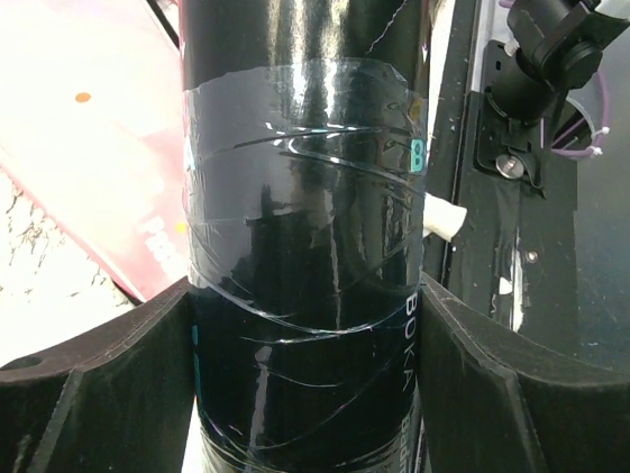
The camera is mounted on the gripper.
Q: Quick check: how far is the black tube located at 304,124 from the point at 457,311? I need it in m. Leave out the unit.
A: 0.059
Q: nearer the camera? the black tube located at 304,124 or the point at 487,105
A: black tube located at 304,124
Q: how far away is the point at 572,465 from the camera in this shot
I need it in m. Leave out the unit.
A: 0.055
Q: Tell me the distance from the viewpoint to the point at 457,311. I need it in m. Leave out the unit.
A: 0.109
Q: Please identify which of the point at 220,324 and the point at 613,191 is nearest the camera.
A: point at 220,324
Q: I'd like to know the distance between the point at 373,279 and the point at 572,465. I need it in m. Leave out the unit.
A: 0.053
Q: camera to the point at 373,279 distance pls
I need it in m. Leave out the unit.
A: 0.101
